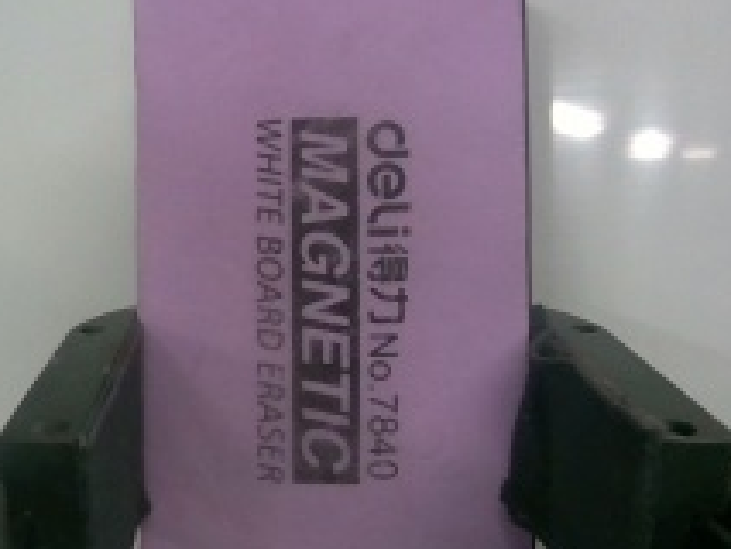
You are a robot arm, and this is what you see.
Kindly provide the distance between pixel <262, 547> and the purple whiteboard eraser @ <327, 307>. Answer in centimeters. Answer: 3.1 centimeters
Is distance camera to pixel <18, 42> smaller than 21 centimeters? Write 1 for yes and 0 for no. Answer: 1
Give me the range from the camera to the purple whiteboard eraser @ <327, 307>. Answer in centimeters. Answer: 9.2 centimeters.
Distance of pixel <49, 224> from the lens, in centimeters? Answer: Around 16.4 centimeters.
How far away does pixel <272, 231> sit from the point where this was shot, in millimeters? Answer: Somewhere near 92 millimeters.
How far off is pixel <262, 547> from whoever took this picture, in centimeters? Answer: Looks like 9.1 centimeters.
